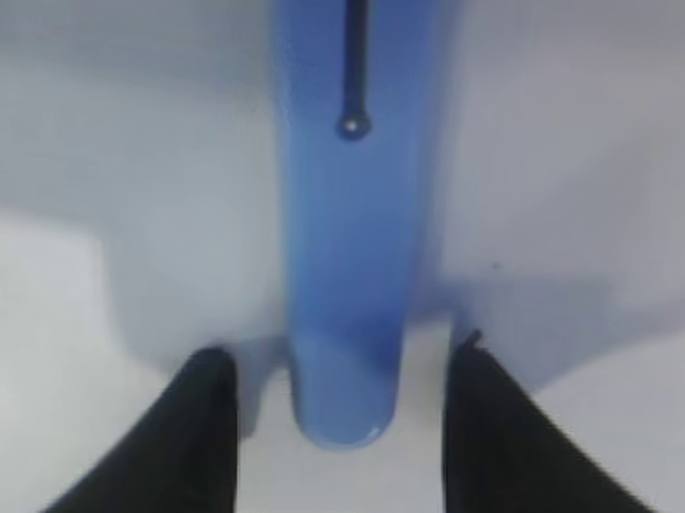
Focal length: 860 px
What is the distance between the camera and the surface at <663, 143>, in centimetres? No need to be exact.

11 centimeters.

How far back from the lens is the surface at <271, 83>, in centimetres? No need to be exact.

10 centimeters.

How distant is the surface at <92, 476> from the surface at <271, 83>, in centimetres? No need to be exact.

5 centimeters.

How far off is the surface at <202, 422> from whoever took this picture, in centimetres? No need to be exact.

10 centimeters.

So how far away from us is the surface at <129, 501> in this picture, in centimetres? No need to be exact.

8 centimeters.

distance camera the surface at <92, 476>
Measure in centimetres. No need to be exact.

9 centimeters.

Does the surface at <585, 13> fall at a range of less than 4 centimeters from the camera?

No.

